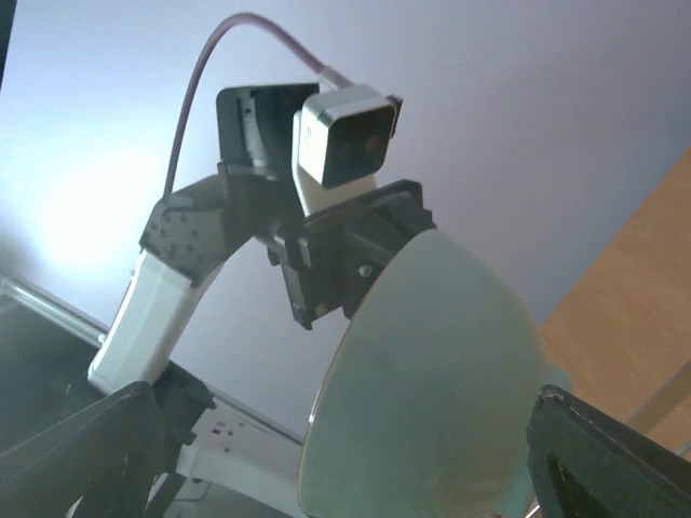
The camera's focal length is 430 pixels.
Query: The spot at (445, 207) or the spot at (394, 116), farther from camera?
Options: the spot at (445, 207) | the spot at (394, 116)
Result: the spot at (445, 207)
Query: The spot at (588, 426) or the spot at (158, 164), farther from camera?
Options: the spot at (588, 426) | the spot at (158, 164)
Result: the spot at (158, 164)
Query: The spot at (625, 386) or the spot at (438, 223), farther from camera?
Options: the spot at (438, 223) | the spot at (625, 386)
Result: the spot at (438, 223)
